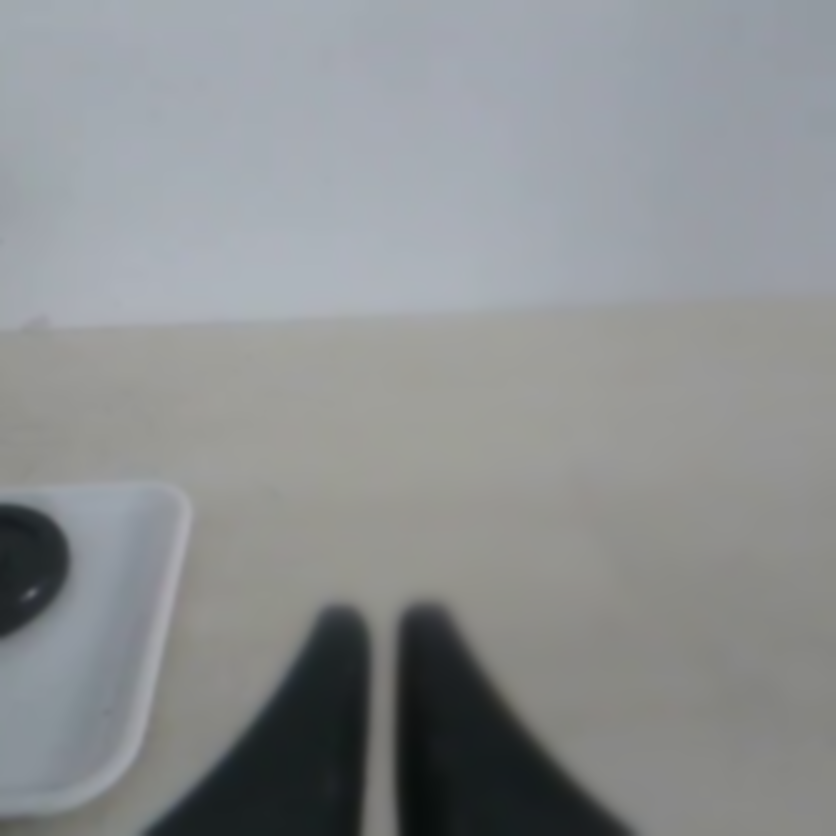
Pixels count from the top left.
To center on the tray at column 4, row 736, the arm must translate left.
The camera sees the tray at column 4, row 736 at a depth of 36.2 cm.
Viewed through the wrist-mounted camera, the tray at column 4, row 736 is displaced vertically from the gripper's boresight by 16.8 cm down.
